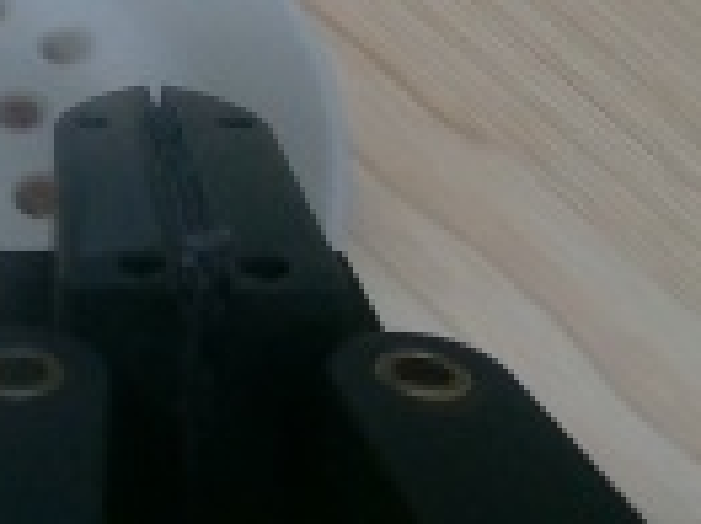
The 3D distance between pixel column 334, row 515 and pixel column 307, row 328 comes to 1.3cm.
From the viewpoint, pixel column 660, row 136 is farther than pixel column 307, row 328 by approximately 11.9cm.
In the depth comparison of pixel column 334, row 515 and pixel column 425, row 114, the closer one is pixel column 334, row 515.
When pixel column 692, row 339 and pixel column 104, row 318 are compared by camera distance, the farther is pixel column 692, row 339.
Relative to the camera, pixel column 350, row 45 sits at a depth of 18.1cm.
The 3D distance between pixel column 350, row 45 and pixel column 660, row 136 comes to 5.3cm.
